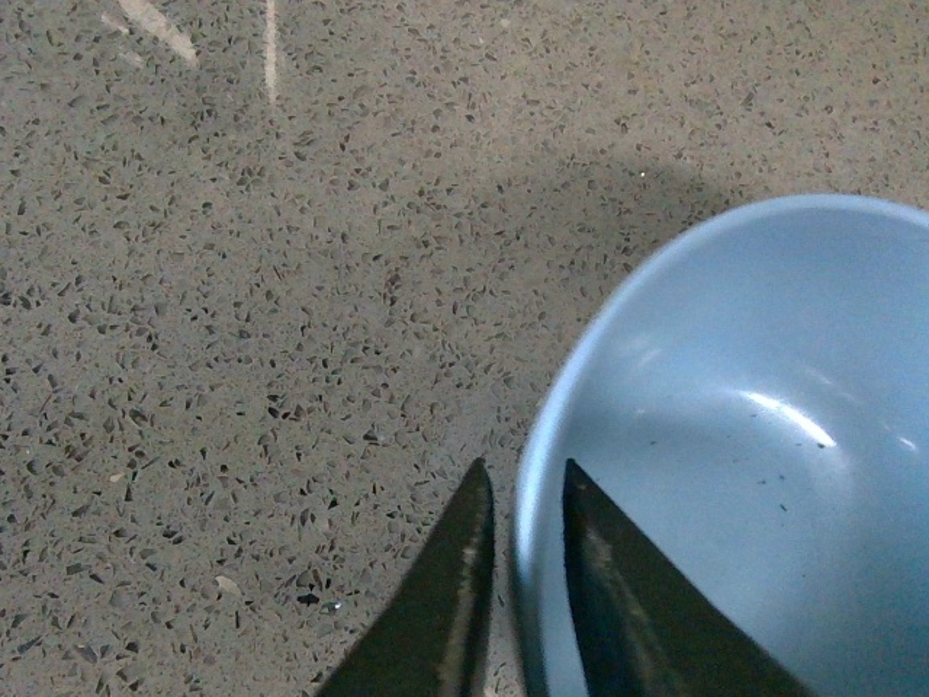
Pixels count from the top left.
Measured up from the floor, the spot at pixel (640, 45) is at 0.0 centimetres.
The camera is 13.5 centimetres above the floor.
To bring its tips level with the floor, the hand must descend 3.5 centimetres.
